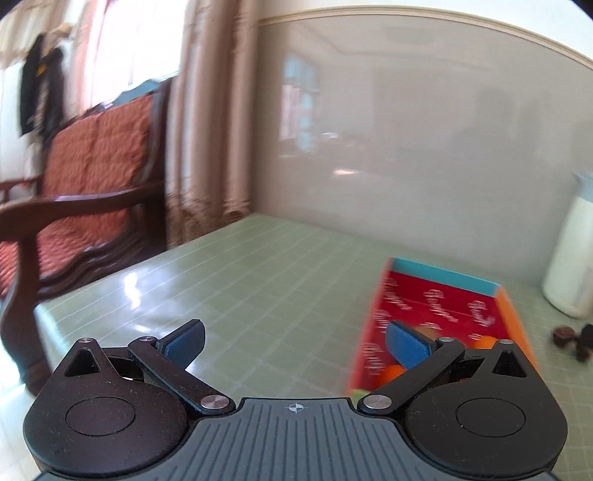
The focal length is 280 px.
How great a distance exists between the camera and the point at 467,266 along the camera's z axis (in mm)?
476

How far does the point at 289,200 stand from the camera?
0.671 metres

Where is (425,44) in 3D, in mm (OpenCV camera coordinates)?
(267, -436, 402)

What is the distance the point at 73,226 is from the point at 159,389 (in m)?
1.291

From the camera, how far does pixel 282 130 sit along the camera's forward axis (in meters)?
0.619

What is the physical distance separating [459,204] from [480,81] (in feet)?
0.876

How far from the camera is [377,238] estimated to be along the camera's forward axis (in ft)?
1.946

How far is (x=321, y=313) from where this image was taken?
316mm

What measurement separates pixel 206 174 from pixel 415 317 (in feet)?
1.771

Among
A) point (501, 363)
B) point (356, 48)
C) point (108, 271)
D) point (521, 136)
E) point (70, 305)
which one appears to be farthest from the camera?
point (108, 271)

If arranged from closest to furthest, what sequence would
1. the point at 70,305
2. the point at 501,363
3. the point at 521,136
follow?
the point at 501,363 → the point at 70,305 → the point at 521,136

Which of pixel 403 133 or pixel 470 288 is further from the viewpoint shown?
pixel 403 133

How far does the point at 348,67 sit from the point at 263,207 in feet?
1.346

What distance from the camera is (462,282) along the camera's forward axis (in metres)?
0.318

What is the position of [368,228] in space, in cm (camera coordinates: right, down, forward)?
(15.8, -6.0, 59.6)

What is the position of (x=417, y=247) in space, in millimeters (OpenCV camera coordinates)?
(258, -16, 555)

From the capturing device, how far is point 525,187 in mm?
401

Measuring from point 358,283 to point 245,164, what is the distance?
1.373ft

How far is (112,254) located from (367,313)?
652 millimetres

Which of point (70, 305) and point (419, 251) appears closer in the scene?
point (70, 305)

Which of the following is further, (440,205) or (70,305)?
(440,205)

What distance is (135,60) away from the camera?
944mm

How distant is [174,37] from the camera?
31.47 inches
